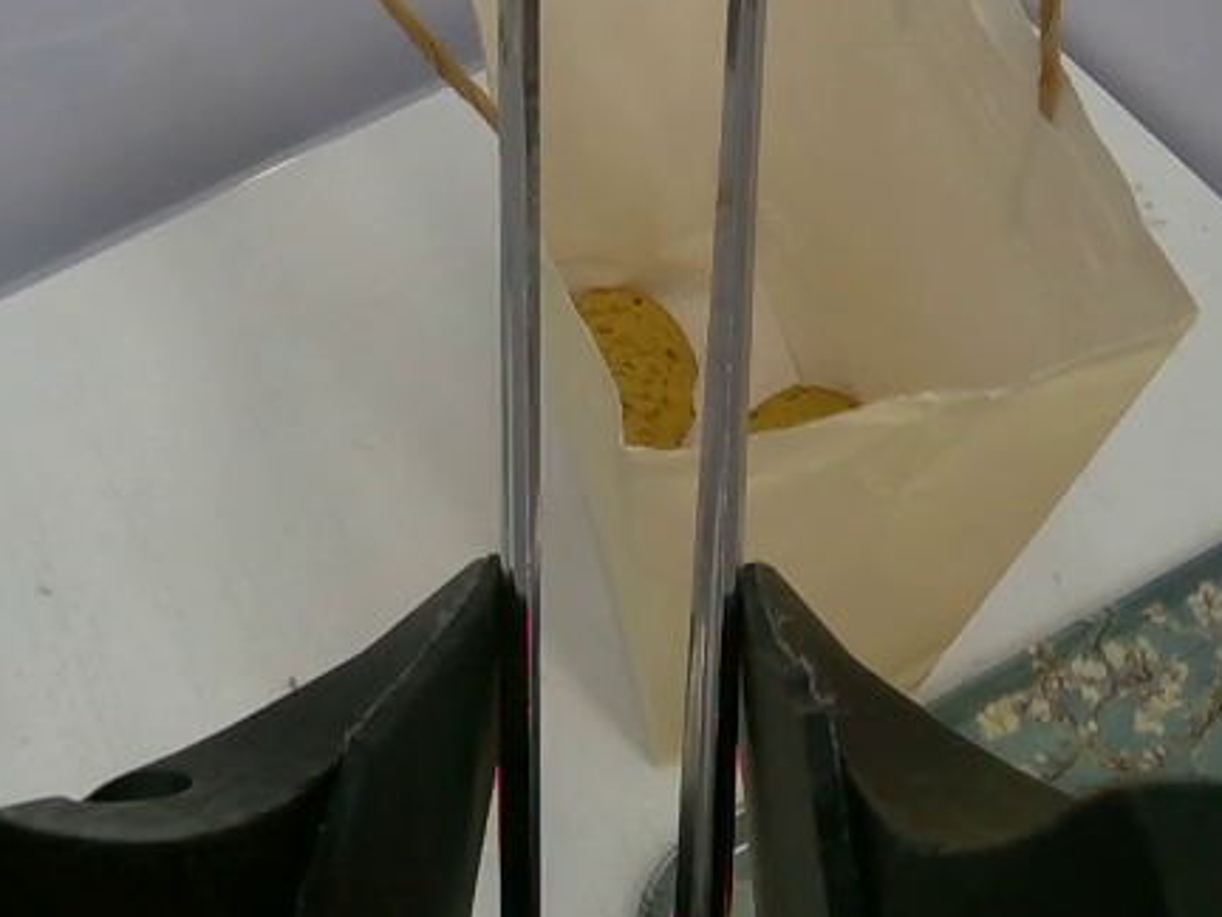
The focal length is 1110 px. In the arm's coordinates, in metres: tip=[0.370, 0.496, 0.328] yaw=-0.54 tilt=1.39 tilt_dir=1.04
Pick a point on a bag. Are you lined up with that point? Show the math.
Bag: at (960, 264)
Where the gripper would land if lowered straight down: (662, 901)
Gap right in the image ≈ 0.084 m
Gap up in the image ≈ 0.141 m
Image right, in the arm's axes = (cos(yaw), sin(yaw)) = (cos(-0.54), sin(-0.54)) = (0.858, -0.514)
Image up, in the arm's axes = (-sin(yaw), cos(yaw)) = (0.514, 0.858)
Move = gap right · image right + gap up · image up = 0.084 · (0.858, -0.514) + 0.141 · (0.514, 0.858) = (0.145, 0.078) m
Target = tip + move = (0.370, 0.496) + (0.145, 0.078) = (0.515, 0.574) m
Distance to move = √(0.145² + 0.078²) = 0.165 m
Lined up (within 0.02 m)? 0.165 ≥ 0.02, so no
